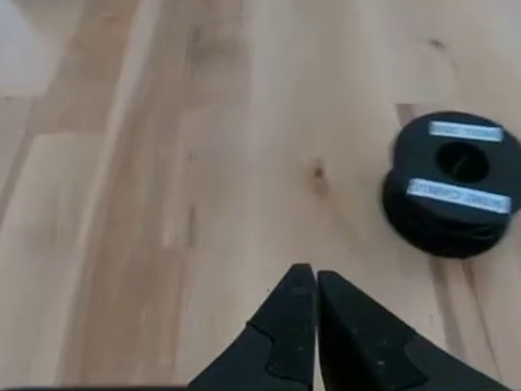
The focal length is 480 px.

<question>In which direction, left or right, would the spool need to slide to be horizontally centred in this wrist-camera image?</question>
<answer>left</answer>
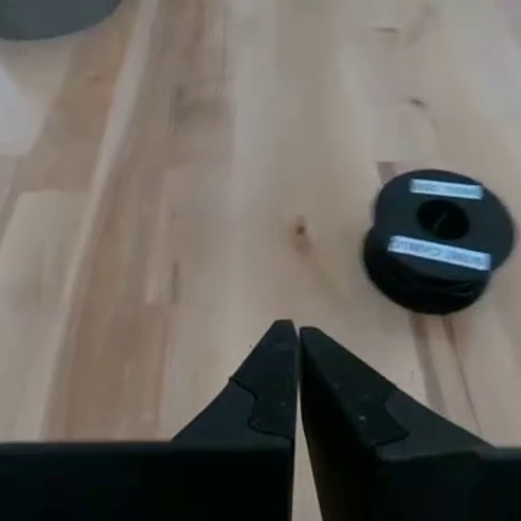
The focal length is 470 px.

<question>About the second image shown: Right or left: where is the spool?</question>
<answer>right</answer>
